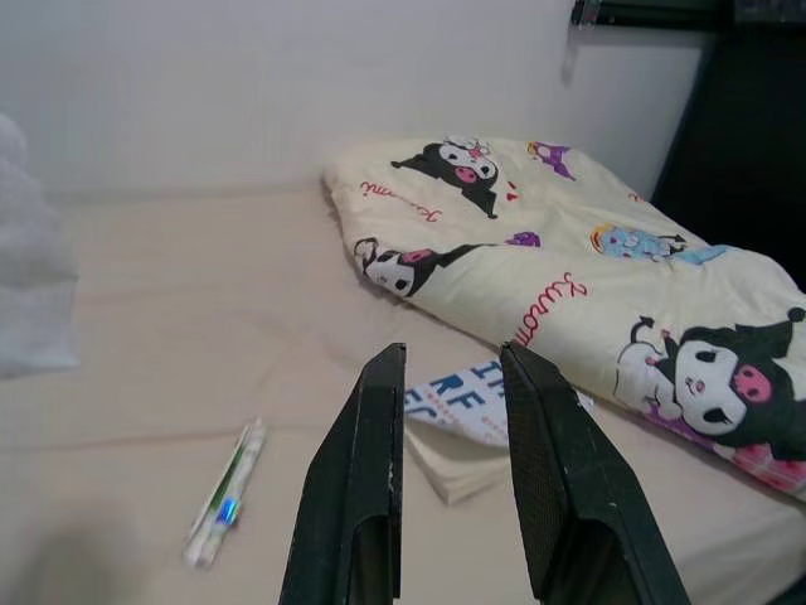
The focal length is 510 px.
Guess how far the tube is from the lens. Answer in a sentence.
Relative to the camera, the tube sits at a depth of 0.480 meters.
How far does the tube extend at its longest? Answer in a sentence.
The longest side of the tube is approximately 0.146 meters.
Looking at this photo, what's the depth of the book? Answer in a sentence.
From the lens, the book is about 0.574 meters away.
Determine the distance from the book to the tube. Answer in a sentence.
The book and the tube are 0.281 meters apart.
